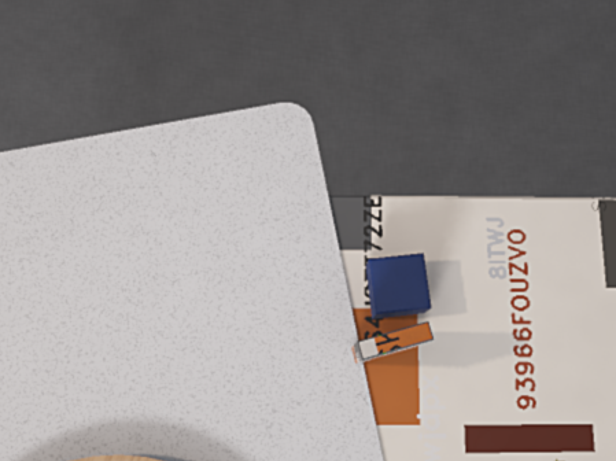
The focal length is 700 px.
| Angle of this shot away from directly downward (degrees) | 12 |
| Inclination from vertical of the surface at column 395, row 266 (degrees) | 90 |
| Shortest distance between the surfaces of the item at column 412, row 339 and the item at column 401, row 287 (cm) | 1 |
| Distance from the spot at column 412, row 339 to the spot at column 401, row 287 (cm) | 6 |
